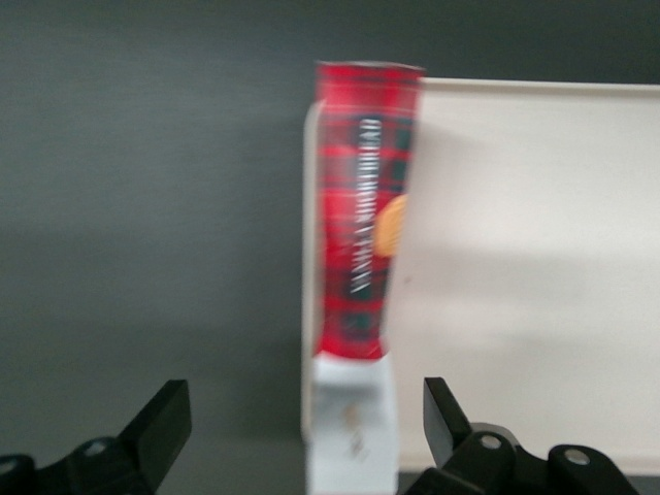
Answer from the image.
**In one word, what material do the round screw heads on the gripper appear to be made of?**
Metal

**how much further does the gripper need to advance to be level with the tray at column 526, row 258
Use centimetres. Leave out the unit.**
11.8

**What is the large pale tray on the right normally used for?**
It is normally used for holding or carrying items.

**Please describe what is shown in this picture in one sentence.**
A blurry, narrow red tartan package with a white item below it appears at the left edge of a pale tray on a dark grey surface, with two black gripper jaws at the bottom of the view.

